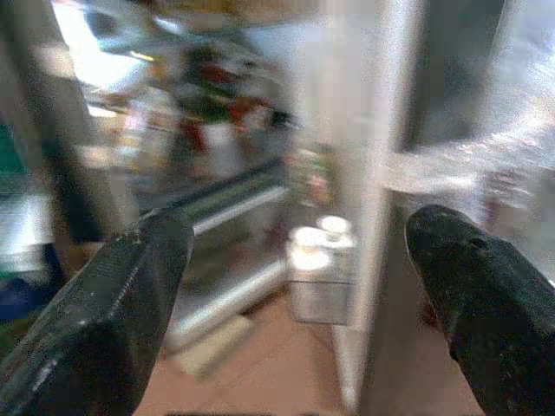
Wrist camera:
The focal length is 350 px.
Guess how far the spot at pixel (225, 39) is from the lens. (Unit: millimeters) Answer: 880
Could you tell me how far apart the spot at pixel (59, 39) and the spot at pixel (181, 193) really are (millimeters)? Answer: 426
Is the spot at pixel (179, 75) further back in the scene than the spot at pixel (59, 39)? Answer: yep
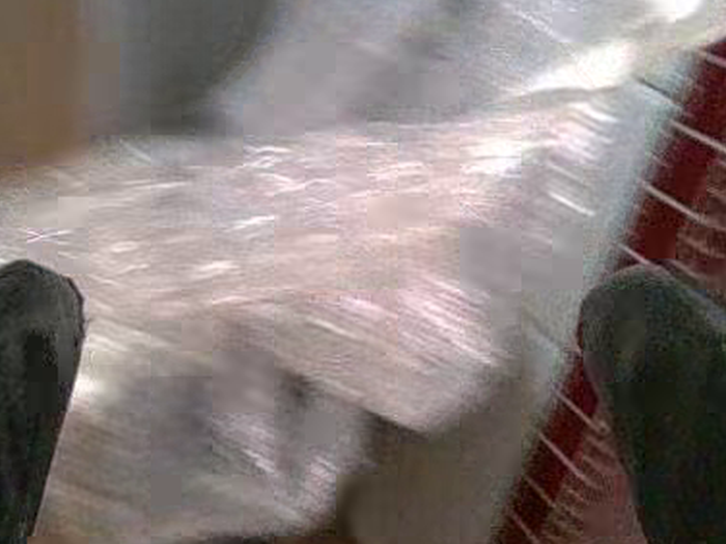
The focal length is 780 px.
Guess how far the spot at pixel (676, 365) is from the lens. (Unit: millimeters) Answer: 86
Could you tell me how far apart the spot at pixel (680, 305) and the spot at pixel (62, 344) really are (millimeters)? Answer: 71
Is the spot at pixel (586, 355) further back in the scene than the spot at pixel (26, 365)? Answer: yep
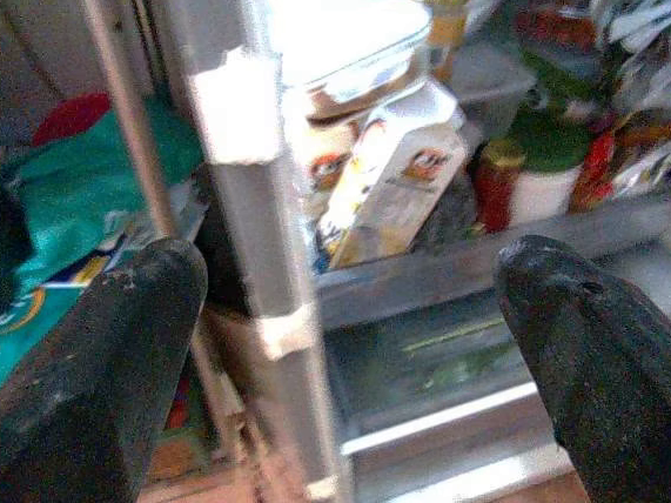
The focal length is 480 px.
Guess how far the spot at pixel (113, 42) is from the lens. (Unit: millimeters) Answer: 300
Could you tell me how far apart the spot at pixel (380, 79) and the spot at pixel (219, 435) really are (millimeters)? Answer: 597
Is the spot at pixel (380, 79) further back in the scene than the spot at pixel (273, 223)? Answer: yep
